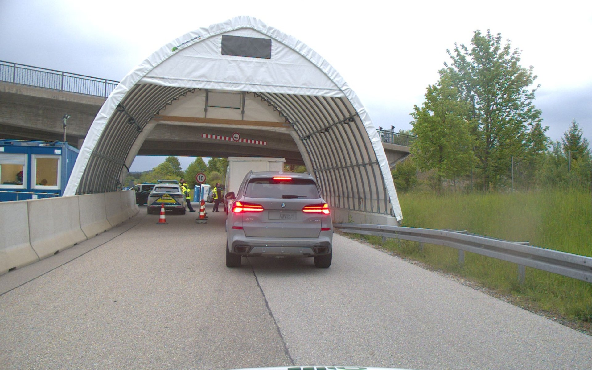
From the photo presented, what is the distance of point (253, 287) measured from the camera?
8045 mm

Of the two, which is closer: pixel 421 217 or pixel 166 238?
pixel 166 238

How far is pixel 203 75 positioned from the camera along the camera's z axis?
1569 cm

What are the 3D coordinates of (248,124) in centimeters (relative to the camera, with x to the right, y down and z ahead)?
(-275, -285, 2597)

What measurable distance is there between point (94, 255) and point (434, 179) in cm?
2518

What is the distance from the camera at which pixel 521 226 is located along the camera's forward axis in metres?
11.3

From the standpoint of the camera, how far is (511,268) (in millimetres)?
8706

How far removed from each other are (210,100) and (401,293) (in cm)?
2008

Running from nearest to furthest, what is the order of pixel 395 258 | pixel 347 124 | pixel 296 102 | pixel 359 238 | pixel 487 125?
pixel 395 258
pixel 359 238
pixel 347 124
pixel 296 102
pixel 487 125

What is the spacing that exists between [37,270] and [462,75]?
29.1m

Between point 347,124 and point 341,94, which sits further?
point 347,124

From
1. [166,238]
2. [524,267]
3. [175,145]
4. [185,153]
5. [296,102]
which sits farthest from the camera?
[185,153]

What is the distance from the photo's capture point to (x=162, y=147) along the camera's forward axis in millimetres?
40822

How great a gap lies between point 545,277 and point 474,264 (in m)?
2.02

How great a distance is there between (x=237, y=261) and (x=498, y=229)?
6.40 meters

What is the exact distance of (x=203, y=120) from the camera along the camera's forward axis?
83.3 feet

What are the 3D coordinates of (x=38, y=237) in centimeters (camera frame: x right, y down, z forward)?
(-537, 109, 1020)

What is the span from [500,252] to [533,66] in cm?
2685

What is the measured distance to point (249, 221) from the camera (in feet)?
28.0

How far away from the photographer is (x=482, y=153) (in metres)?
32.1

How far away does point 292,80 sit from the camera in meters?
16.3

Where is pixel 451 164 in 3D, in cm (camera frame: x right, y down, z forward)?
(788, -85, 2601)

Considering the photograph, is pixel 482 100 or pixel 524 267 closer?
pixel 524 267
